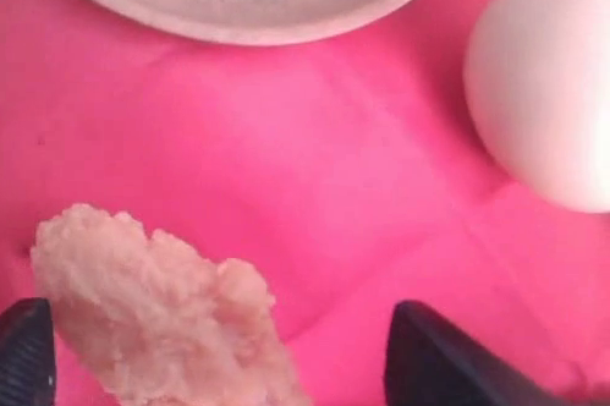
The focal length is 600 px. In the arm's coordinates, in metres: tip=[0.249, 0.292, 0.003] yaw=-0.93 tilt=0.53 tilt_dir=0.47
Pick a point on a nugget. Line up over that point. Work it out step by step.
Nugget: at (174, 347)
Where the gripper would land: (226, 344)
Offset right in the image ≈ -0.011 m
Offset up in the image ≈ 0.001 m
Image right, in the arm's axes = (cos(yaw), sin(yaw)) = (cos(-0.93), sin(-0.93)) = (0.598, -0.802)
Image up, in the arm's axes = (-sin(yaw), cos(yaw)) = (0.802, 0.598)
Move = offset right × image right + offset up × image up = -0.011 × (0.598, -0.802) + 0.001 × (0.802, 0.598) = (-0.006, 0.009) m
New position = tip + move = (0.249, 0.292) + (-0.006, 0.009) = (0.243, 0.301) m
Distance to move = √((-0.006)² + 0.009²) = 0.011 m
Lined up already (within 0.02 m)? 0.011 < 0.02, so yes
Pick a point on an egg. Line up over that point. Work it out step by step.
Egg: at (545, 89)
Where the gripper would land: (226, 344)
Offset right in the image ≈ 0.070 m
Offset up in the image ≈ 0.055 m
Image right, in the arm's axes = (cos(yaw), sin(yaw)) = (cos(-0.93), sin(-0.93)) = (0.598, -0.802)
Image up, in the arm's axes = (-sin(yaw), cos(yaw)) = (0.802, 0.598)
Move = offset right × image right + offset up × image up = 0.070 × (0.598, -0.802) + 0.055 × (0.802, 0.598) = (0.086, -0.023) m
New position = tip + move = (0.249, 0.292) + (0.086, -0.023) = (0.335, 0.269) m
Distance to move = √(0.086² + (-0.023)²) = 0.089 m
Lined up already (within 0.02 m)? 0.089 ≥ 0.02, so no
